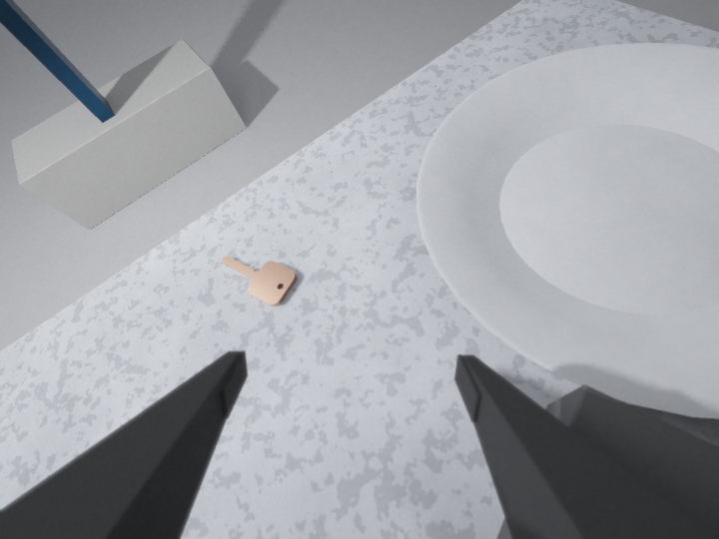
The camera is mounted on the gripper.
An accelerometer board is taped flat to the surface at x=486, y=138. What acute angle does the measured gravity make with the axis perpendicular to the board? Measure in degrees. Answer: 28°
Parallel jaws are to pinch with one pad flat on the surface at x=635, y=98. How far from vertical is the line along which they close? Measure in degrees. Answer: 23°
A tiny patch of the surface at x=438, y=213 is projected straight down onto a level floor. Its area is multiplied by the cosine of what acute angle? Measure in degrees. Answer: 28°
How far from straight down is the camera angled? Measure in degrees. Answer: 31°
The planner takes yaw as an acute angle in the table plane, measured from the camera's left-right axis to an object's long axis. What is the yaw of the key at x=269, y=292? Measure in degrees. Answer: 31°
